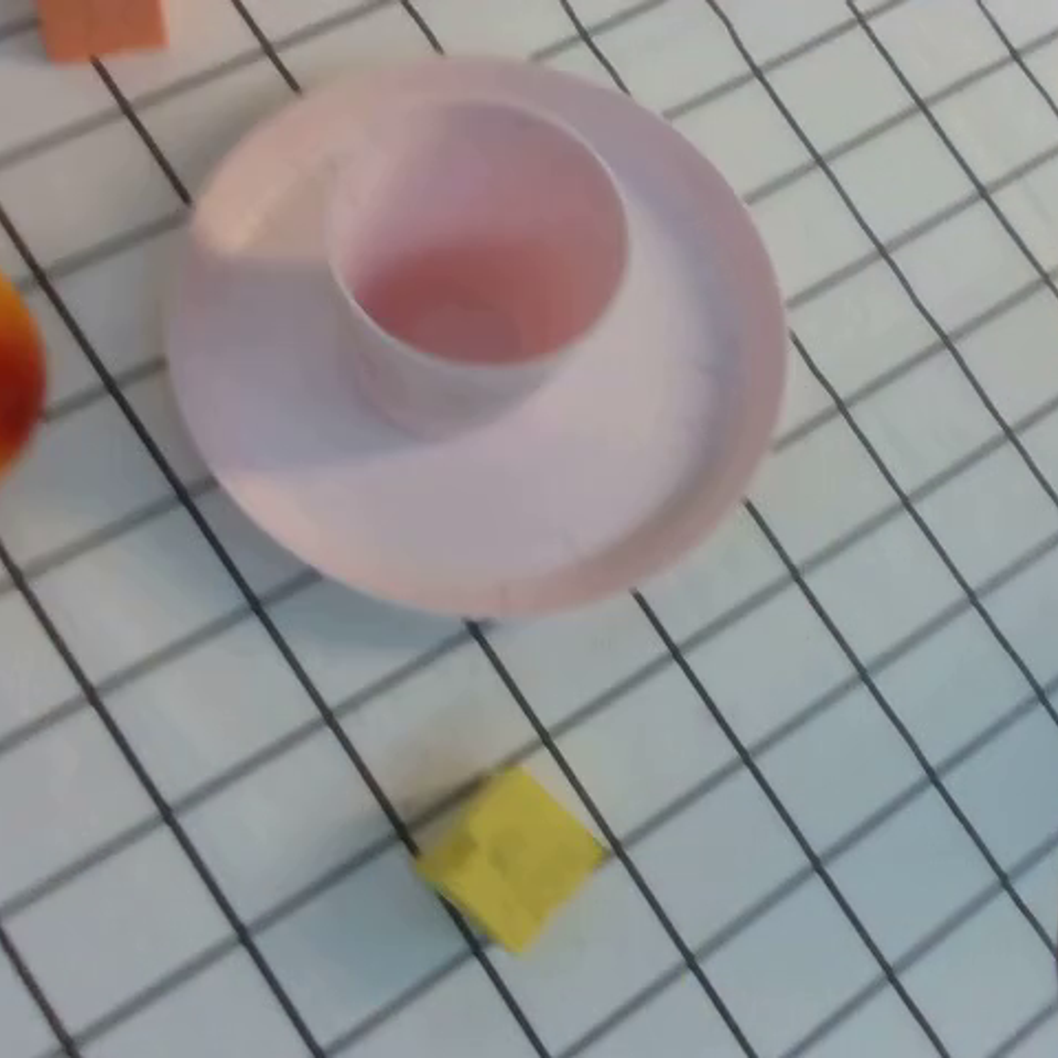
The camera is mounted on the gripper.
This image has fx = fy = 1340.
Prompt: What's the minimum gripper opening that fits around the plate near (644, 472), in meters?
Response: It measures about 0.183 m.

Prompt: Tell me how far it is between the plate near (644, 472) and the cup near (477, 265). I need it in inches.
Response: Somewhere around 3.2 in.

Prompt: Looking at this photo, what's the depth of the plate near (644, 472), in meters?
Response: About 0.420 m.

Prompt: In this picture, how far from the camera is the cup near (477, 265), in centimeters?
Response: About 40.5 cm.

